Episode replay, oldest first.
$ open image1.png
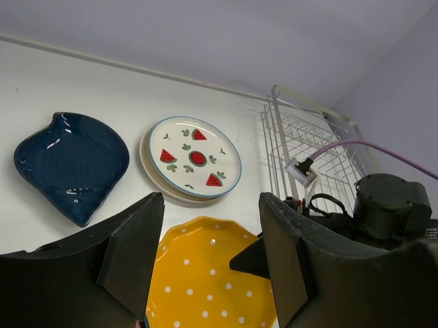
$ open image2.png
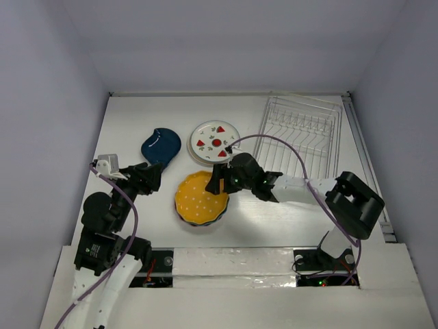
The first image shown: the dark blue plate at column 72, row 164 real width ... 14.8cm
